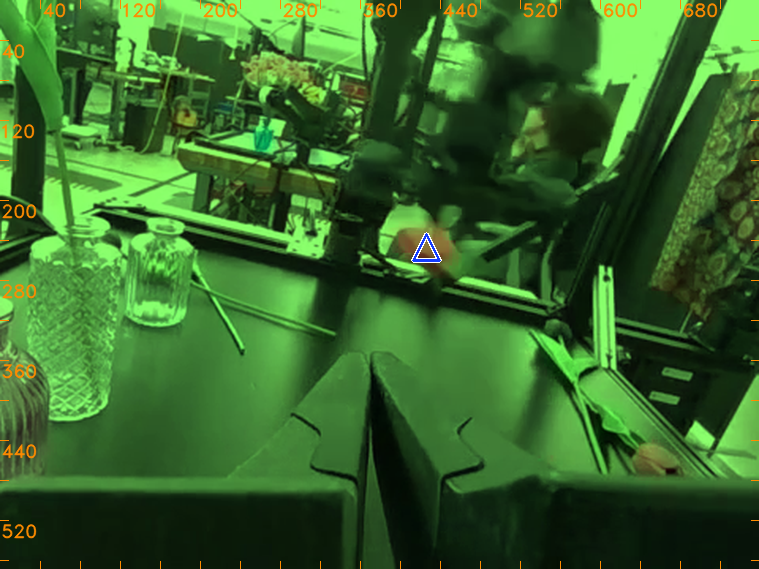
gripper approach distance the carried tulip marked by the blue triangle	32.9 cm
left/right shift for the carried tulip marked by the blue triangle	right: 7.4 cm
